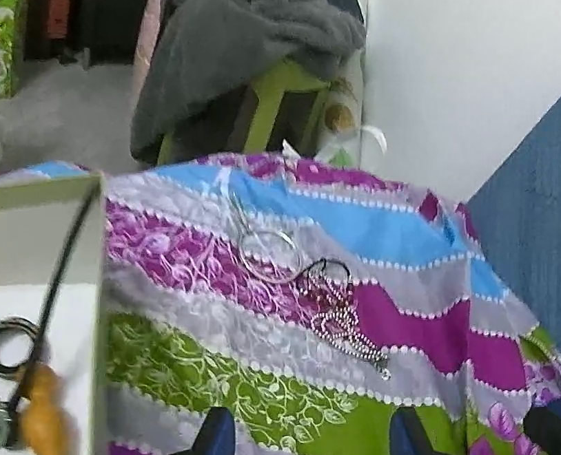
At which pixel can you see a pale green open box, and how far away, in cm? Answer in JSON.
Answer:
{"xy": [89, 241], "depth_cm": 26.7}

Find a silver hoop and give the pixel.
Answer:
[271,255]

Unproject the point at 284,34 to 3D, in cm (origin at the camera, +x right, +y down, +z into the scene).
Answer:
(0.3, -32.3, 65.1)

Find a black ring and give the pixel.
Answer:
(8, 343)

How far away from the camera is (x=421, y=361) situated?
32.9 centimetres

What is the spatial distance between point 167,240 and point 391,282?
0.726 ft

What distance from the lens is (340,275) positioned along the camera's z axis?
1.278 feet

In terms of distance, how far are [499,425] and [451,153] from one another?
0.501 metres

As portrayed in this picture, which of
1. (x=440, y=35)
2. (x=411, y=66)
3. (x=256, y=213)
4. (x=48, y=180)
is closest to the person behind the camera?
(x=48, y=180)

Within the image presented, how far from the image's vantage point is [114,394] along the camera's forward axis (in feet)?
0.788

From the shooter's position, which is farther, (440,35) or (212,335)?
(440,35)

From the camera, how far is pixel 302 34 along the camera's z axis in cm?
65.5

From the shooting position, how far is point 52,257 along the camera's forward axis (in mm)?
270

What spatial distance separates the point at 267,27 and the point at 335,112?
12.08 inches

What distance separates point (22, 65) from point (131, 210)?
140.0 centimetres

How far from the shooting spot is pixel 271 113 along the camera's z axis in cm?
76.9

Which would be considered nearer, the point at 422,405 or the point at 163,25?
the point at 422,405

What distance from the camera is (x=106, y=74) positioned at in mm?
1407

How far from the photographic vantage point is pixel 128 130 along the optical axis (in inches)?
46.90

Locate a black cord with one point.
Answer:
(60, 272)

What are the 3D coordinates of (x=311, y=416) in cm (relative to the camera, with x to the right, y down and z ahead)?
(2.1, 13.3, 27.8)
